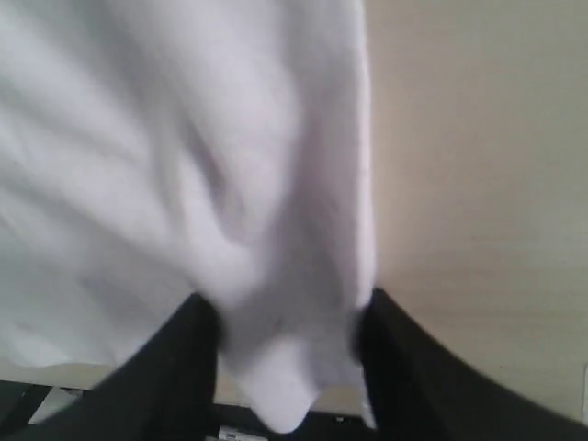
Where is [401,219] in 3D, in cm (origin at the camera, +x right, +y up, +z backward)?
(2.3, -0.4, -9.6)

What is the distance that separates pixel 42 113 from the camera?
9.9 cm

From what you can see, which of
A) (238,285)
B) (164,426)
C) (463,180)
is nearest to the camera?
(164,426)

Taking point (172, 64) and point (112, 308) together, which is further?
point (112, 308)

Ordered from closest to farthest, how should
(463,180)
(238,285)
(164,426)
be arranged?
(164,426)
(463,180)
(238,285)

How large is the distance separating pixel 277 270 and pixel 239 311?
21 millimetres

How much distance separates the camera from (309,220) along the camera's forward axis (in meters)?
0.103

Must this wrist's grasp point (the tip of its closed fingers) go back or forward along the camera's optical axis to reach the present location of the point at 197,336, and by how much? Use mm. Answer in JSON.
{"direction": "back", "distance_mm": 29}

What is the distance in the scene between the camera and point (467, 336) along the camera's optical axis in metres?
0.120

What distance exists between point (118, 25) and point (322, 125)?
0.131ft

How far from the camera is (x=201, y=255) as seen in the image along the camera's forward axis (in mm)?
118

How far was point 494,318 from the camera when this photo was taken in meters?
0.112

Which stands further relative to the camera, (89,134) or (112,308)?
(112,308)

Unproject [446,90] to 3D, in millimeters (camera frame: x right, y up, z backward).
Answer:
(25, 18, -73)

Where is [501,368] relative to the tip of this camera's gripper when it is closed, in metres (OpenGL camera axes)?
(0.058, -0.015, -0.006)

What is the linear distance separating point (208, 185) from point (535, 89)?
0.219 ft

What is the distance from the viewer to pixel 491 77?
2.77 inches

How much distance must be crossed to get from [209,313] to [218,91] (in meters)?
0.049

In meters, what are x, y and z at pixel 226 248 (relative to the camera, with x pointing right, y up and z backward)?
(-0.017, -0.012, -0.116)

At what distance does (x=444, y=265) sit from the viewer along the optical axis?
0.339 feet

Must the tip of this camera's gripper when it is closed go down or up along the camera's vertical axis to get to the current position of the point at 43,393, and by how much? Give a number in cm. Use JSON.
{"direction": "down", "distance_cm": 7.4}

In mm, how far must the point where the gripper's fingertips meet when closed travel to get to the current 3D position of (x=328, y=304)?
11

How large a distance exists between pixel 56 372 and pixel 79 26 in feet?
0.654

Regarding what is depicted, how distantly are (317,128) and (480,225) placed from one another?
3.9cm

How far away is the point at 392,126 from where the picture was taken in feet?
0.262

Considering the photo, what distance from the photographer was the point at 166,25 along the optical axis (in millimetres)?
77

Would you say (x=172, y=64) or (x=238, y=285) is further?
(x=238, y=285)
